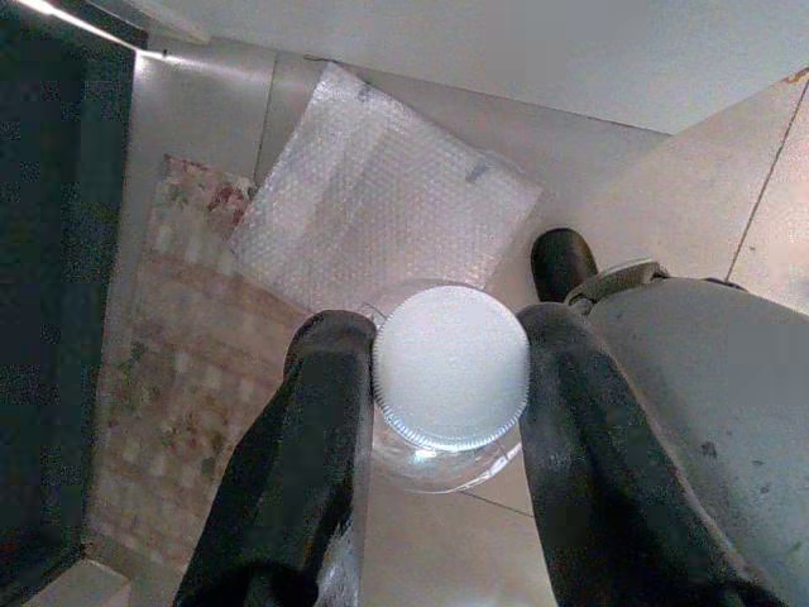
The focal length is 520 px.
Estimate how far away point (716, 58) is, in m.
0.35
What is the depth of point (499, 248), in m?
0.62
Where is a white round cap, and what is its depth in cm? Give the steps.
Location: (450, 348)
Opposite edges: (451, 286), (451, 450)
Apparent size = 450 - 286 = 164 px
Real size ~ 2.9 cm
Distance from the camera = focal length * real size / apparent size = 520 * 2.9 / 164 = 9.2 cm
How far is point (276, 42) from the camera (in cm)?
60.4
